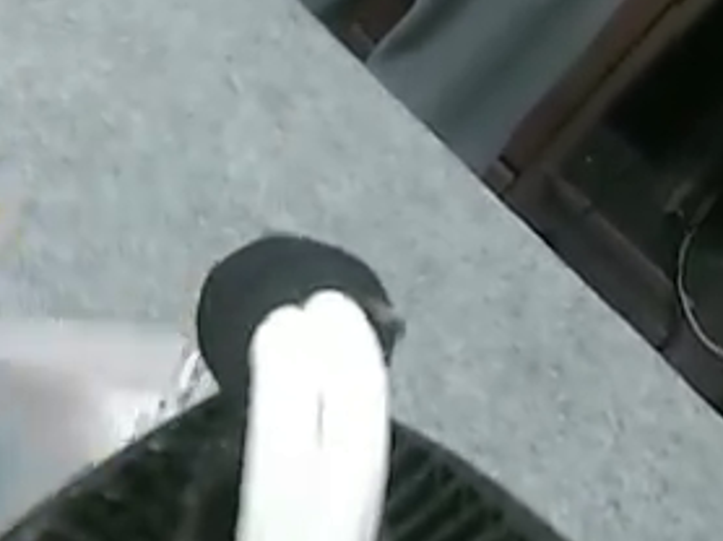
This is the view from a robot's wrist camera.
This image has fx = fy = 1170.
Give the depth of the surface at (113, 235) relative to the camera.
48.3 centimeters
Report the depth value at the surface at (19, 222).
47.1 centimeters
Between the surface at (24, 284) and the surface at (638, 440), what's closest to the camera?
the surface at (24, 284)
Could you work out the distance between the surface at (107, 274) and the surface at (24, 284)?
3.3 centimeters
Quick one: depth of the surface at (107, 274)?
47.4 centimeters
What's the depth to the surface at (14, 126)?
48.9 centimeters
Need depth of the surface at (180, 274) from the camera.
48.7 centimeters
